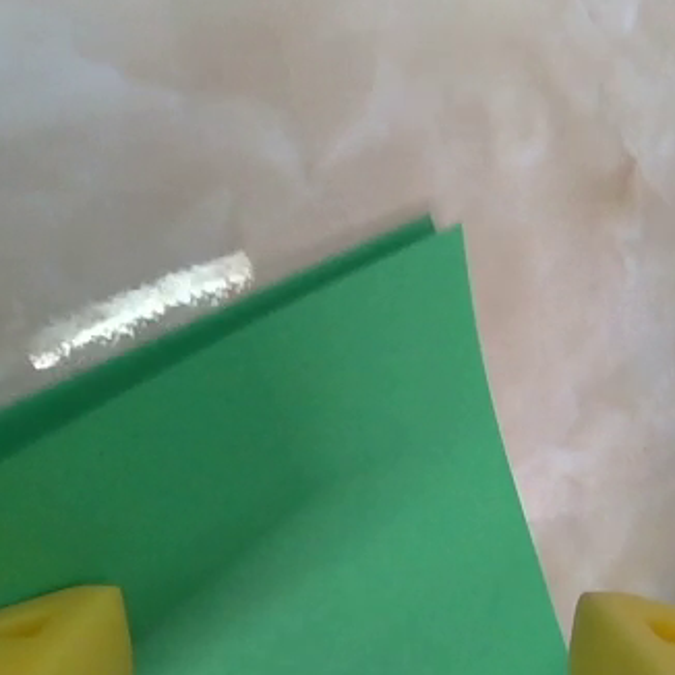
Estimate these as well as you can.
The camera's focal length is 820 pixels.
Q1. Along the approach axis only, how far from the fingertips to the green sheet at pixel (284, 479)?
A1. 0.021m

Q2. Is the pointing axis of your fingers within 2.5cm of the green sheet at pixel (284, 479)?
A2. yes

